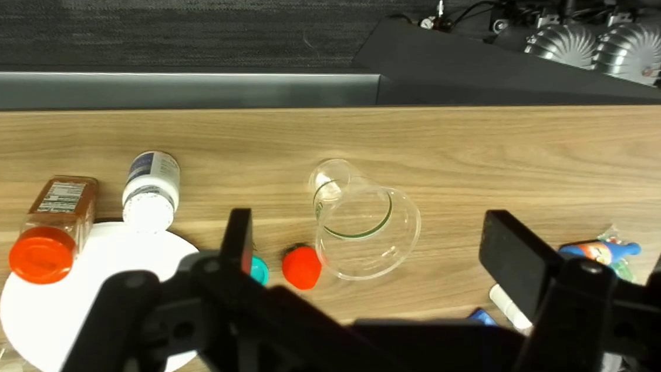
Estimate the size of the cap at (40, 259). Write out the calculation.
True size ≈ 4.4 cm
Edges: (31, 282), (53, 227)
Size in the image = √((53 - 31)² + (282 - 227)²) = 59 px
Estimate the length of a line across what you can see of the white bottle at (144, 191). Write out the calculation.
True size ≈ 4.3 cm
Edges: (124, 191), (178, 192)
Size in the image = √((178 - 124)² + (192 - 191)²) = 54 px
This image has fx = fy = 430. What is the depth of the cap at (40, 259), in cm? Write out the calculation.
Depth = focal length · true size / size in the image = 430 · 4.4 / 59 = 32.1 cm
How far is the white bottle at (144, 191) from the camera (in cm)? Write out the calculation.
Depth = focal length · true size / size in the image = 430 · 4.3 / 54 = 34.2 cm
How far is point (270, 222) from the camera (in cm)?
47.3
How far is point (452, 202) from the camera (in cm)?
51.3
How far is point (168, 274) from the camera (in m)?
0.47
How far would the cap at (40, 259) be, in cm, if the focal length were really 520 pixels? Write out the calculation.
Depth = focal length · true size / size in the image = 520 · 4.4 / 59 = 38.8 cm
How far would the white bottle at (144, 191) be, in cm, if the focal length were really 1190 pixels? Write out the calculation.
Depth = focal length · true size / size in the image = 1190 · 4.3 / 54 = 94.8 cm
